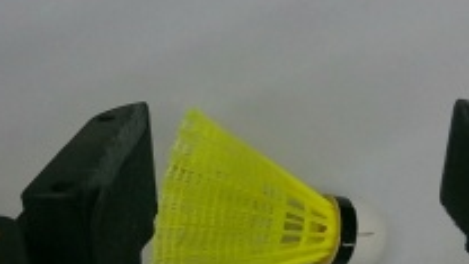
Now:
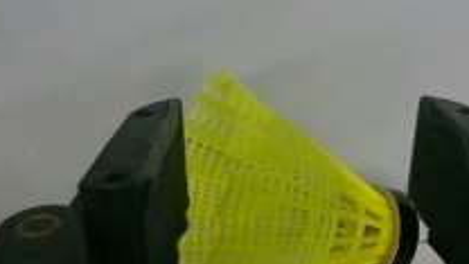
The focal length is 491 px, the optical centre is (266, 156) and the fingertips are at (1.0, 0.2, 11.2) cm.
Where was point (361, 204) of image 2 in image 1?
[309, 204]
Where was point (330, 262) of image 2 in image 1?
[287, 252]
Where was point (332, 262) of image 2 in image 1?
[289, 252]
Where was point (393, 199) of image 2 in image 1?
[336, 202]
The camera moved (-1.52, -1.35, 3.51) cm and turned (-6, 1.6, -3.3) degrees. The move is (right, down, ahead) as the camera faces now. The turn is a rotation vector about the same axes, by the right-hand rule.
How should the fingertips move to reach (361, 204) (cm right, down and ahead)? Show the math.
Match in image 1: (309, 204)
Lens distortion: small
Without the rotation = (309, 204) rotated by (6, -1.6, 3.3) degrees = (294, 154)
Disparity in x = 294 - 361 = -67 px
Pixels from centre = 294 - 266 = 28 px
Depth = (focal length * move right - pixels from centre * move ahead) / disparity = (491 * (-1.52) - 28 * 3.51) / (-67) = (-746.32 - 98.28) / (-67) = -844.6 / (-67) = 12.6 cm
Right of the camera = (x - centre x) * depth / focal length = (361 - 266) * 12.6 / 491 = 2.4 cm
Down from the camera = (y - centre y) * depth / focal length = (204 - 156) * 12.6 / 491 = 1.2 cm
From the fingertips = (right, down, depth) - fingertips = (2.4, 1.2, 12.6) - (1.0, 0.2, 11.2) = (1.4, 1.0, 1.4) cm
If I closed now, would that point be between the fingertips? maybe
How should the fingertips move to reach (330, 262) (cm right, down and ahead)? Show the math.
Match in image 1: (287, 252)
Lens distortion: small
Without the rotation = (287, 252) rotated by (6, -1.6, 3.3) degrees = (269, 200)
Disparity in y = 200 - 262 = -62 px
Pixels from centre = 200 - 156 = 44 px
Depth = (focal length * move down - pixels from centre * move ahead) / disparity = (491 * (-1.35) - 44 * 3.51) / (-62) = (-662.85 - 154.44) / (-62) = -817.29 / (-62) = 13.2 cm
Right of the camera = (x - centre x) * depth / focal length = (330 - 266) * 13.2 / 491 = 1.7 cm
Down from the camera = (y - centre y) * depth / focal length = (262 - 156) * 13.2 / 491 = 2.8 cm
From the fingertips = (right, down, depth) - fingertips = (1.7, 2.8, 13.2) - (1.0, 0.2, 11.2) = (0.7, 2.6, 2.0) cm
If I closed now, would that point be between the fingertips? no
